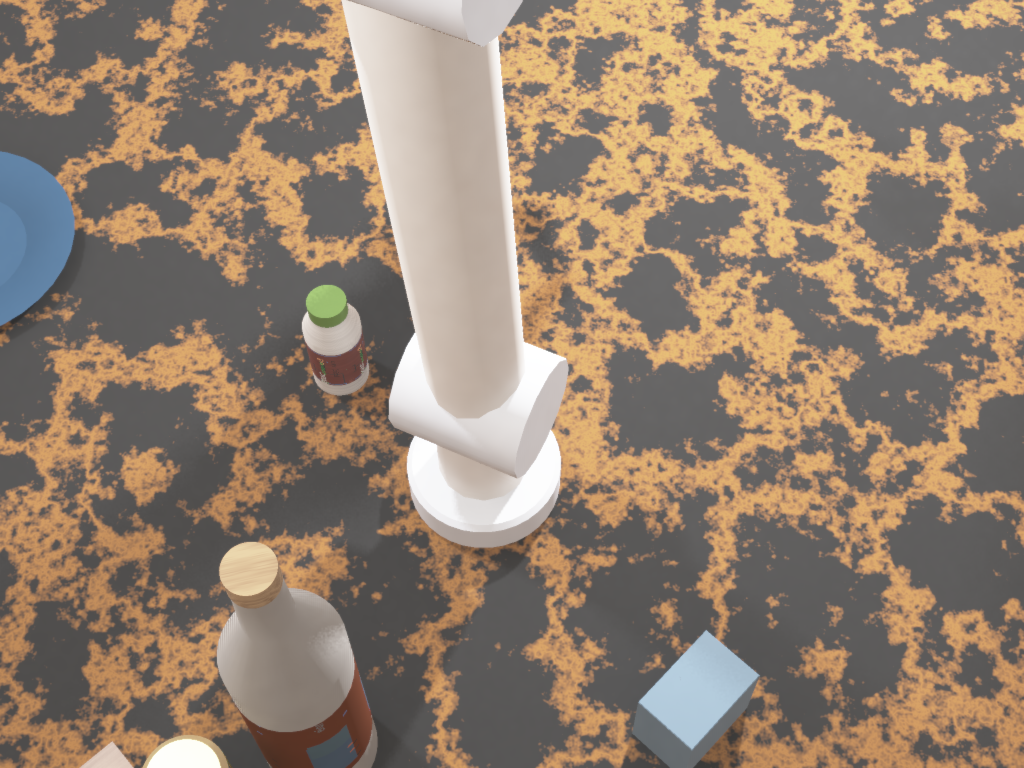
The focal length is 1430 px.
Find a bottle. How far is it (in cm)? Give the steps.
Pixel: (334, 341)
Endpoints: (306, 346), (362, 333)
Apparent size = sqrt((362 - 306)^2 + (346 - 333)^2) = 57 px
Real size ≈ 4.4 cm
Distance from the camera = focal length * real size / apparent size = 1430 * 4.4 / 57 = 110.4 cm
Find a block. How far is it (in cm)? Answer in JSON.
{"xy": [694, 703], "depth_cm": 93.0}
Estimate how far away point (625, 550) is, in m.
1.059
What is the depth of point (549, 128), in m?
1.272
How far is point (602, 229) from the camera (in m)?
1.213
